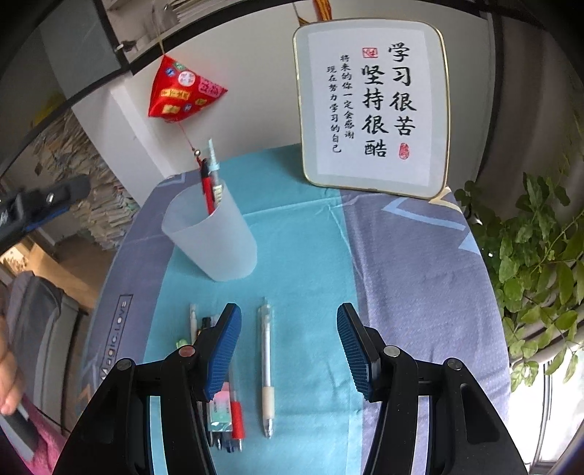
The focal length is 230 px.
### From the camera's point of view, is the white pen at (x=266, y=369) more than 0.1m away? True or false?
true

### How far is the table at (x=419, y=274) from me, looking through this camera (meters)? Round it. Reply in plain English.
In camera coordinates, the table at (x=419, y=274) has a depth of 0.20m.

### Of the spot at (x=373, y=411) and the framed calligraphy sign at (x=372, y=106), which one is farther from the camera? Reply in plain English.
For the framed calligraphy sign at (x=372, y=106) versus the spot at (x=373, y=411), the deeper object is the framed calligraphy sign at (x=372, y=106).

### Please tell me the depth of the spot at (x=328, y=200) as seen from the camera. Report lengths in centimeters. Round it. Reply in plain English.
Along the camera's viewing axis, the spot at (x=328, y=200) is 28cm out.

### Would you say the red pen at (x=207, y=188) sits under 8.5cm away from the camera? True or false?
false

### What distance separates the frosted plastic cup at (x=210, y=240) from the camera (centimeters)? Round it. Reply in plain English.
In camera coordinates, the frosted plastic cup at (x=210, y=240) has a depth of 19cm.

